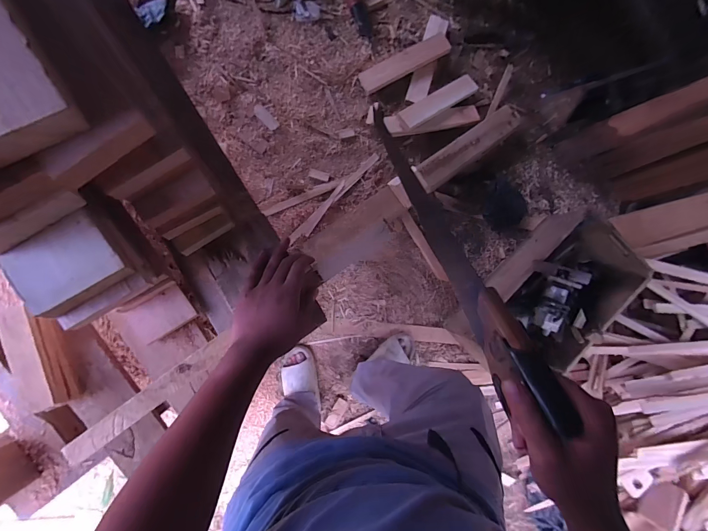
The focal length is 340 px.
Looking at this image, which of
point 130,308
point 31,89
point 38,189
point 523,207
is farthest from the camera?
point 523,207

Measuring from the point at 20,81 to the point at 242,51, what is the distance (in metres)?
1.244

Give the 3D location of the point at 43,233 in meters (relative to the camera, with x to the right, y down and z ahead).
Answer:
(-0.267, -0.028, 0.293)

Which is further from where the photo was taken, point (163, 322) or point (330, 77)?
point (330, 77)

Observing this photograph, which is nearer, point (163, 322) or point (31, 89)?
point (31, 89)

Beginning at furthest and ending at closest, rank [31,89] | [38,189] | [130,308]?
1. [130,308]
2. [38,189]
3. [31,89]

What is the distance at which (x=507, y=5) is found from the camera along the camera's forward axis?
148.6cm

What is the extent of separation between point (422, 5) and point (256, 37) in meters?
0.730

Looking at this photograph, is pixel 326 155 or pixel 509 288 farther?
pixel 326 155

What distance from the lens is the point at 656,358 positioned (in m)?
1.244

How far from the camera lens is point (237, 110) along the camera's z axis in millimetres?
1253

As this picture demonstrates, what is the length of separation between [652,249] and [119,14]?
189.1 cm

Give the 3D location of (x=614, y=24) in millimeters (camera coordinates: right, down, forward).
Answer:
(1134, -1050, 1480)

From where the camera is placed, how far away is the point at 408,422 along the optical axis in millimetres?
618

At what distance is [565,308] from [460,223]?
0.497 meters

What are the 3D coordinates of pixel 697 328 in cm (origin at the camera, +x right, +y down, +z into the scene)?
(129.1, 23.6, 127.8)

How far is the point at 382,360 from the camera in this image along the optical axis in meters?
1.137

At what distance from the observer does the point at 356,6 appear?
1368mm

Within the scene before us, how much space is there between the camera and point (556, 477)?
286 mm

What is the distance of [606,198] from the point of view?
1.588 m

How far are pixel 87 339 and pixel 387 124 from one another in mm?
1225

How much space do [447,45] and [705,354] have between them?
1.499 metres

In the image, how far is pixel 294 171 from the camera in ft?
4.238
